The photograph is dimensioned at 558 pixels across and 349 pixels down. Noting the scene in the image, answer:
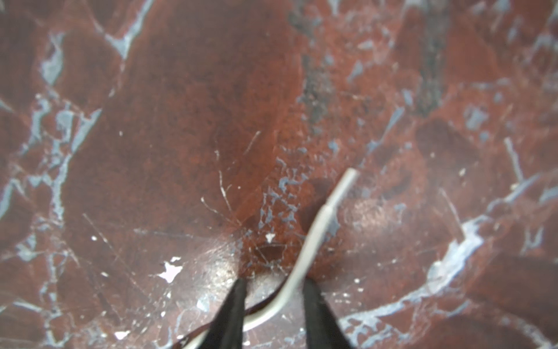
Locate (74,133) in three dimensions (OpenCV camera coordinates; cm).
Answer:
(-8.0, -1.6, 8.0)

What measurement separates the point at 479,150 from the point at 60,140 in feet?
0.558

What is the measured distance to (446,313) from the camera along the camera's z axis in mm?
98

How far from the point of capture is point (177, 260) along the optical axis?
0.094 meters

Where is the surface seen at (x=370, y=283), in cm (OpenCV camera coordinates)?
(4.8, 4.9, 9.5)

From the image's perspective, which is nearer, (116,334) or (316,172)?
(316,172)

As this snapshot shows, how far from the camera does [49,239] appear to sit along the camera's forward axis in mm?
93

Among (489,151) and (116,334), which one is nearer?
(489,151)

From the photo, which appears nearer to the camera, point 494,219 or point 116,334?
point 494,219

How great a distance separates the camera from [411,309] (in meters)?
0.098

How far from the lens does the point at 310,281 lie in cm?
9.0

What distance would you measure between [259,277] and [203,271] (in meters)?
0.027

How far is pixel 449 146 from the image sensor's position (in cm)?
7.8

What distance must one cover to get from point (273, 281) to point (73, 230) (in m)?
0.096

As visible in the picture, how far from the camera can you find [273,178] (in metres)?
0.083

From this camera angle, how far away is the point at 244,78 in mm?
74

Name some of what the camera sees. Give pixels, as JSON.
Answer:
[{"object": "laces", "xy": [317, 230]}]

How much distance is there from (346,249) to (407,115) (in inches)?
2.30
